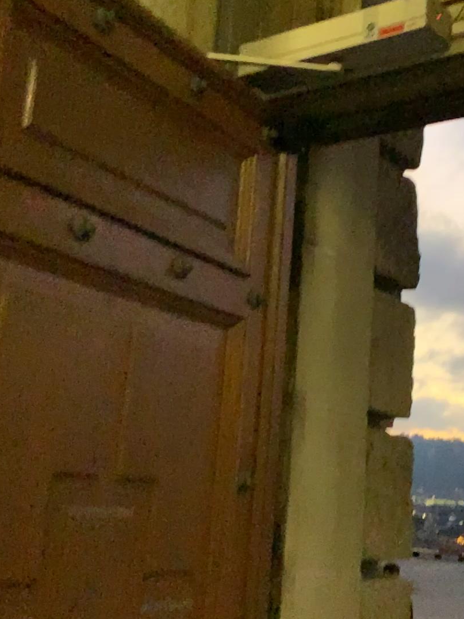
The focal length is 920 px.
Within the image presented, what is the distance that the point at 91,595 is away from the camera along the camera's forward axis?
2.06 metres

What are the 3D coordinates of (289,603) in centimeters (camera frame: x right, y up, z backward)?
(17, -86, -271)

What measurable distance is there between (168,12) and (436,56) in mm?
1028

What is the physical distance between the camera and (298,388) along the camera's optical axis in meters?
2.82

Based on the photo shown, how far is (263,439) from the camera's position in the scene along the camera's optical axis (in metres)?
2.66

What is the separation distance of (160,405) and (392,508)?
133 cm

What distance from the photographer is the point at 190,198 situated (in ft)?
7.93

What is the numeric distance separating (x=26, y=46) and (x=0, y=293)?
0.52 metres

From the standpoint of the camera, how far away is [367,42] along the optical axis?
2582 mm

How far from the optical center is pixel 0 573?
1.84 meters

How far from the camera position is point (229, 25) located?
10.0 ft

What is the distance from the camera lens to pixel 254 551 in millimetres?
2596

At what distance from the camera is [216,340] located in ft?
8.21

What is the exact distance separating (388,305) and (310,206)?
0.59 meters

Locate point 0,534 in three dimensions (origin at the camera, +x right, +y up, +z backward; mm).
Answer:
(-451, -440, -1848)

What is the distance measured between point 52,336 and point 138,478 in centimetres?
45

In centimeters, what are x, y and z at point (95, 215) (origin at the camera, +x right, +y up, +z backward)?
(-31, 21, -210)
